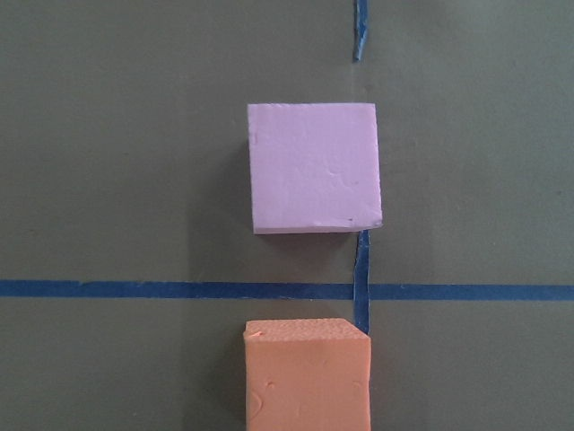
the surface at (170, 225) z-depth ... 249 millimetres
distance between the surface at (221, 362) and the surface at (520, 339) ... 178 millimetres
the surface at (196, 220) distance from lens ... 251 millimetres
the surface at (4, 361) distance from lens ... 234 millimetres
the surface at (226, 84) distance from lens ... 260 millimetres
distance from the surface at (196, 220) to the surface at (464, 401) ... 189 millimetres
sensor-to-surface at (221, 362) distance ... 246 millimetres
